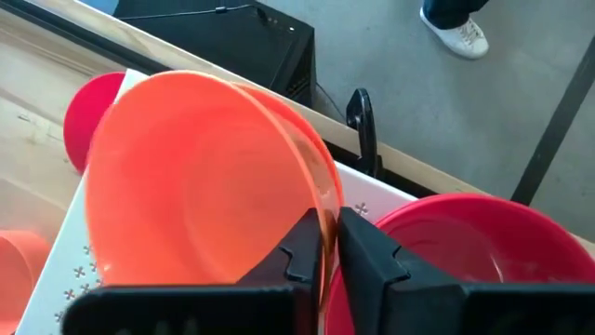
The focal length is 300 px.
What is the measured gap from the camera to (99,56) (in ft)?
1.135

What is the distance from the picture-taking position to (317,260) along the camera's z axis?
7.0 cm

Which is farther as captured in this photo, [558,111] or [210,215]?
[558,111]

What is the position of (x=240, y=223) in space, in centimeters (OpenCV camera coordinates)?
(-3.1, 2.7, 15.1)

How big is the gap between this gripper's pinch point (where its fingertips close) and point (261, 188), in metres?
0.048

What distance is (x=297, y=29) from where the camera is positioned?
0.672m

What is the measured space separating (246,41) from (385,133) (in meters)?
0.636

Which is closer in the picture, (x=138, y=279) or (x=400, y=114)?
(x=138, y=279)

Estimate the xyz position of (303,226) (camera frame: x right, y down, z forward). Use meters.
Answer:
(0.000, 0.016, 0.087)

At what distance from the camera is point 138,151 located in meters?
0.140

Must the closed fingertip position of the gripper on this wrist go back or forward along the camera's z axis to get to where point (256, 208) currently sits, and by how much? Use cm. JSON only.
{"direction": "forward", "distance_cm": 3.9}

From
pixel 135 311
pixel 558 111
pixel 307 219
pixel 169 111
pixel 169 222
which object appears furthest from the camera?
pixel 558 111

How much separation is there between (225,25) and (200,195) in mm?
634

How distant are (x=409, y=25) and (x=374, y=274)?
1.244 m

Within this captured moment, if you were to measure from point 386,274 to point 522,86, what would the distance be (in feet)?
4.422

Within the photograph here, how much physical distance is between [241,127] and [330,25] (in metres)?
1.124

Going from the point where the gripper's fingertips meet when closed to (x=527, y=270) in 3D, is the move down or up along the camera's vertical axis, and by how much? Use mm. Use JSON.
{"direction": "down", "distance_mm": 33}

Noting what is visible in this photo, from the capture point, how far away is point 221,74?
0.342 meters

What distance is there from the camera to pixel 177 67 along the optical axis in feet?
1.119

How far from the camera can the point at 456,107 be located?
110.9 cm

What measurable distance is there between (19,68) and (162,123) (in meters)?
0.359

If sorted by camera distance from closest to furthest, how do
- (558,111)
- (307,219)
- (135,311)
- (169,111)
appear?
1. (135,311)
2. (307,219)
3. (169,111)
4. (558,111)

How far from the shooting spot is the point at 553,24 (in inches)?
42.92

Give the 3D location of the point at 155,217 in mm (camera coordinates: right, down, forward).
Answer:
(-74, 24, 152)

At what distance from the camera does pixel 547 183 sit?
3.603 feet

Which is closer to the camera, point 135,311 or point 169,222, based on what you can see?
point 135,311

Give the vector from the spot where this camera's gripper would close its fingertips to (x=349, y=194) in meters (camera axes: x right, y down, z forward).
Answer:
(0.017, -0.003, 0.071)
